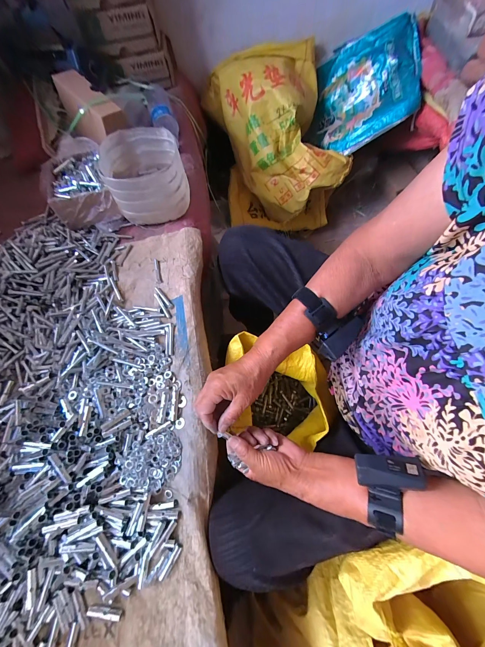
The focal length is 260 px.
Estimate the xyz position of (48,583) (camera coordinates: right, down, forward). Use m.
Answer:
(-0.253, 0.338, 0.334)

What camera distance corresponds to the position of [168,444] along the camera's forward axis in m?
0.391

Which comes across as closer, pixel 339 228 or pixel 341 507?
pixel 341 507

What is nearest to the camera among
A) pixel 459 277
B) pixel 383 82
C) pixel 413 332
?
pixel 459 277

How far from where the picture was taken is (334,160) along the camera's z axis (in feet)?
2.534

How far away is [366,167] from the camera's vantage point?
984mm

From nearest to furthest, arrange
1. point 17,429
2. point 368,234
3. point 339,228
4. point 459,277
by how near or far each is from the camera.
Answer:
point 459,277
point 368,234
point 17,429
point 339,228

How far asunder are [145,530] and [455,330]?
0.442 meters

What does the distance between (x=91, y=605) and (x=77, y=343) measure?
361mm

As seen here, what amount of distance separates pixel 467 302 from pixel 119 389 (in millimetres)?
453

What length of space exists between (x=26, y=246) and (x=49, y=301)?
12.1 cm

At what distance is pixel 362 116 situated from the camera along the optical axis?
30.25 inches

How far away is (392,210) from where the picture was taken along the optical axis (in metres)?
0.293

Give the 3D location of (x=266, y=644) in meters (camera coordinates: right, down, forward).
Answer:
(0.060, 0.800, 0.640)

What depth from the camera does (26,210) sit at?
0.723 metres

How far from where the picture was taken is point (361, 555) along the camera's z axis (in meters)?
0.360

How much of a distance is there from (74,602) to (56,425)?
8.74 inches

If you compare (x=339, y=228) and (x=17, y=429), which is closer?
(x=17, y=429)

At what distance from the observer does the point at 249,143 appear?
0.816 meters

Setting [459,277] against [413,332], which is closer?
[459,277]

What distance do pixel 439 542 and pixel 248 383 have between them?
0.861ft

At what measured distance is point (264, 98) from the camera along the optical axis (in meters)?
0.742

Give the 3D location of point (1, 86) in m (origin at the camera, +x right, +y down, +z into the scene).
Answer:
(-0.709, -0.697, 0.755)
